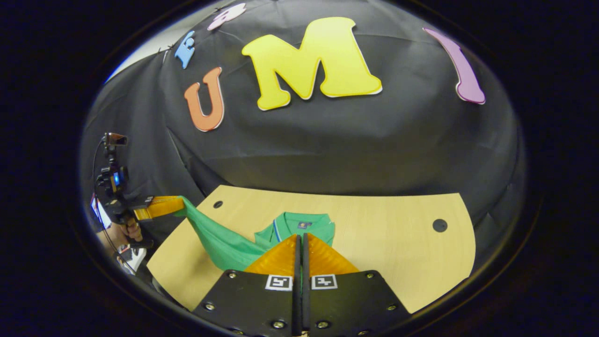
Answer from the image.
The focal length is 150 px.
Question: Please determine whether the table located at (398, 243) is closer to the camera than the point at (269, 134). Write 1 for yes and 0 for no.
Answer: 1

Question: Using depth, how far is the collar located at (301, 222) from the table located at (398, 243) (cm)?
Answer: About 29.3 centimeters.

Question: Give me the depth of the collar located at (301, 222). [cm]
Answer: About 43.9 centimeters.

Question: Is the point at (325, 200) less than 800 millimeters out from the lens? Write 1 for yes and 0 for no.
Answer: 1

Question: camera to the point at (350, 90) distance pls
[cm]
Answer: About 30.0 centimeters.

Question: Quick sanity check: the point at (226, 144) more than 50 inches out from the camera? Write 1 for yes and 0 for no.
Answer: 0

